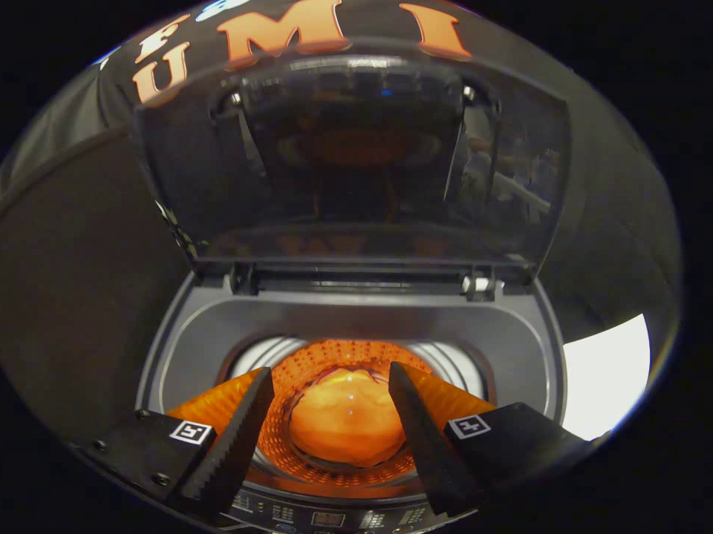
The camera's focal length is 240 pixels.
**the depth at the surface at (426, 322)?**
23.8 centimeters

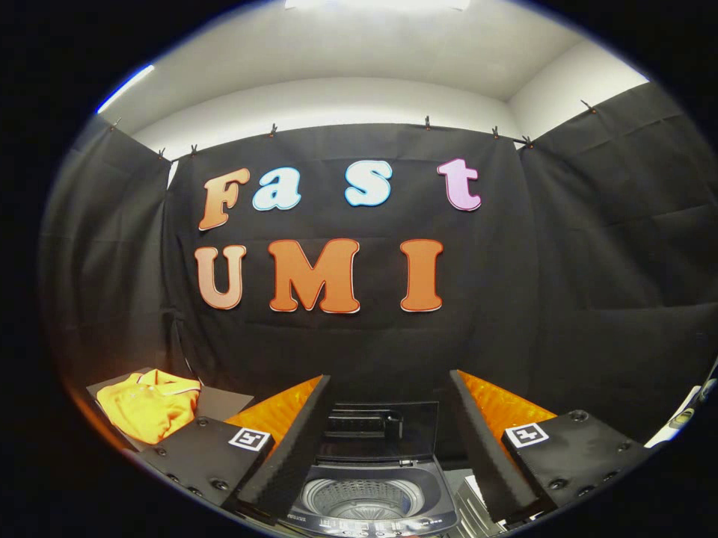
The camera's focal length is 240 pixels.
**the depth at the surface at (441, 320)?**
92.6 centimeters

